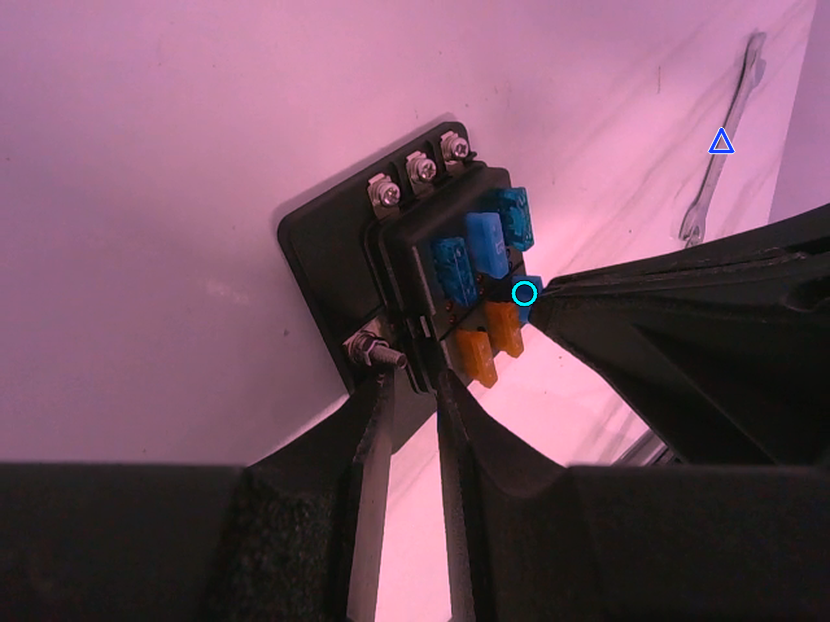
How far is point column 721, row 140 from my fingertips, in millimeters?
I estimate 320 millimeters.
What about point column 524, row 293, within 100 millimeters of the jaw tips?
Yes
